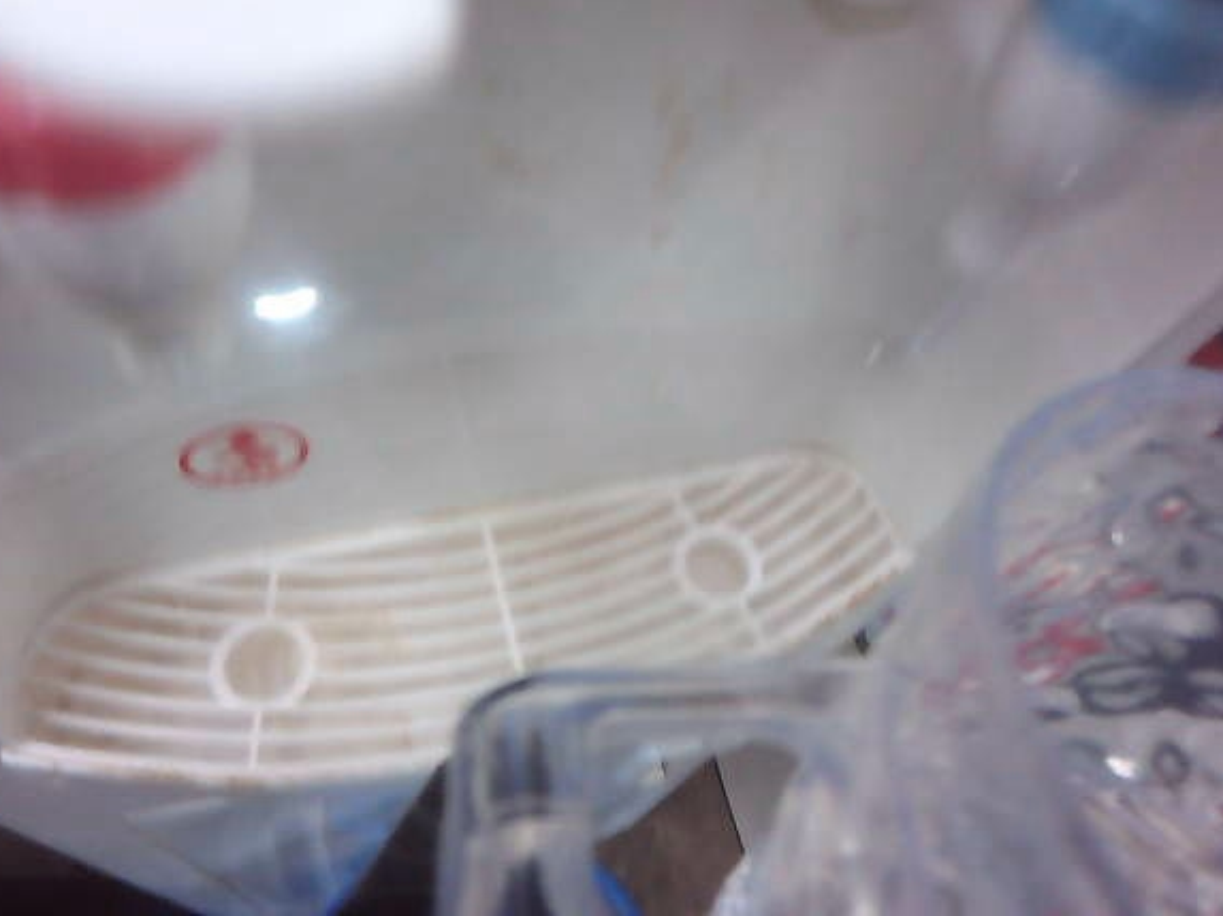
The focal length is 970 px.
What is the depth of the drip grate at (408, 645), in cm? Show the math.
Actual span: about 22.7 cm
Endpoints: (24, 716), (903, 556)
Span in pixels = sqrt((903 - 24)^2 + (716 - 556)^2) = 893 px
Depth = focal length * actual span / span in pixels = 970 * 22.7 / 893 = 24.7 cm
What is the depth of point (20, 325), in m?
0.159
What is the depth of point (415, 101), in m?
0.140
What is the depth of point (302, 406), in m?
0.201
